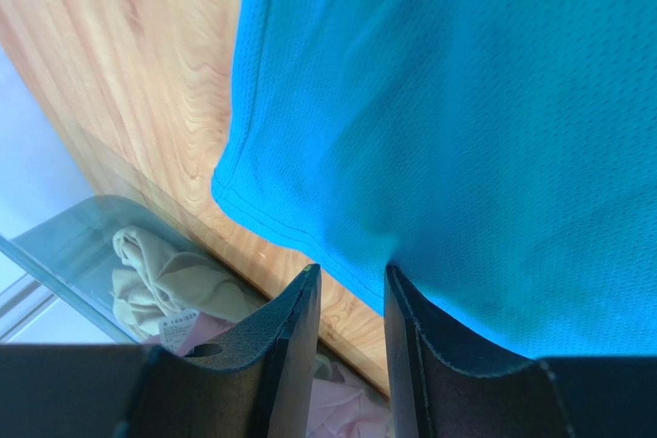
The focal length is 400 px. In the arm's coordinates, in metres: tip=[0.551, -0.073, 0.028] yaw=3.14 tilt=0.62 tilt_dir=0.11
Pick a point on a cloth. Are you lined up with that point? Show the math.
Cloth: pixel (485, 143)
Where the gripper would land if it went straight down: (361, 262)
Gap right in the picture ≈ 0.029 m
Gap up in the picture ≈ 0.073 m
Picture right, in the arm's axes = (cos(yaw), sin(yaw)) = (cos(3.14), sin(3.14)) = (-1.000, 0.002)
Picture up, in the arm's axes = (-sin(yaw), cos(yaw)) = (-0.002, -1.000)
Move = gap right × picture right + gap up × picture up = 0.029 × (-1.000, 0.002) + 0.073 × (-0.002, -1.000) = (-0.029, -0.073) m
Goal = tip + move = (0.551, -0.073) + (-0.029, -0.073) = (0.522, -0.146) m
Distance to move = √((-0.029)² + (-0.073)²) = 0.079 m
Lined up (within 0.02 m)? 0.079 ≥ 0.02, so no
